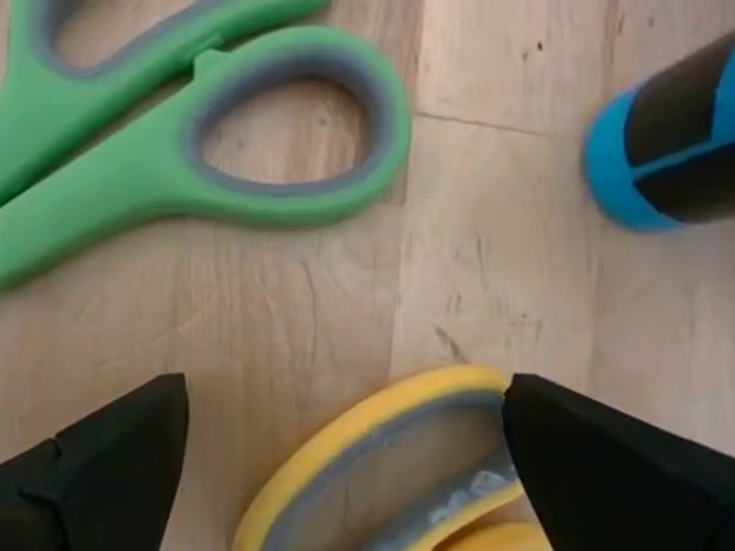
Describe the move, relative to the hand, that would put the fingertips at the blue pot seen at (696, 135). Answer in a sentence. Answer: Relative to the jaws and in their own frame, the blue pot seen at (696, 135) is 6.1 cm right, 5.0 cm up and 0.4 cm forward.
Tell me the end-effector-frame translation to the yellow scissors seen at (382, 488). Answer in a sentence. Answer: The arm brings its fingertips to the yellow scissors seen at (382, 488) by translating the gripper 0.9 cm right, 2.2 cm down and 0.1 cm back.
